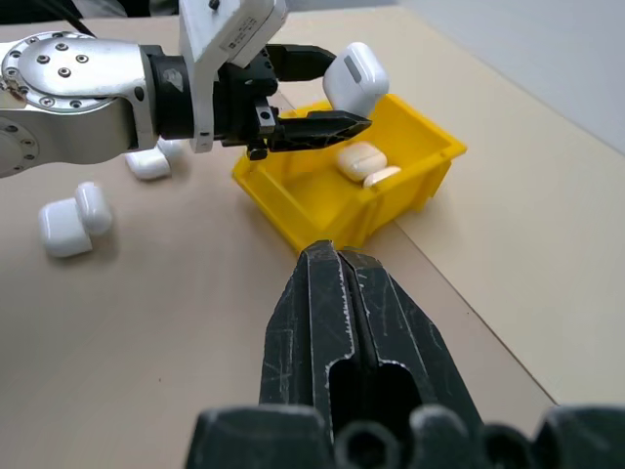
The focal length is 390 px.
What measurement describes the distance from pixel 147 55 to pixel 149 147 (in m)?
0.05

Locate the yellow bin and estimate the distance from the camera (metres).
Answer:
[391, 155], 0.392 metres

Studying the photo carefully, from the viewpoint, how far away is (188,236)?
1.060 feet

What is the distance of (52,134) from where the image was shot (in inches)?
7.95

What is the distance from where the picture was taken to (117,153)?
0.23 m

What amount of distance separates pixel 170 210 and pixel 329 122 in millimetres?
166

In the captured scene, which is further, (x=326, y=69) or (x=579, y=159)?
(x=579, y=159)

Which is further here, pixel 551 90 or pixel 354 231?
pixel 551 90

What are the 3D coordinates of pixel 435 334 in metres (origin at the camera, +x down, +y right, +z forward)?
(0.017, 0.022, 0.066)

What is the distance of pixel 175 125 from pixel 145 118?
1.7 centimetres

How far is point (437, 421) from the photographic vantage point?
2.03 inches

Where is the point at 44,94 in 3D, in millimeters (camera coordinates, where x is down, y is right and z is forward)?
(-71, -134, 192)

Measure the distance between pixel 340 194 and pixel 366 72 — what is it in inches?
5.72

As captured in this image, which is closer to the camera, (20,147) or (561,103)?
(20,147)

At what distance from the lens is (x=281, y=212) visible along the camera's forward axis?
313 millimetres

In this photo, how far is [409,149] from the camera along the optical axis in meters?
0.38

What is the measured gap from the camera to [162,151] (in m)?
0.36

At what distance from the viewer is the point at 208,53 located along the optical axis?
19.3cm
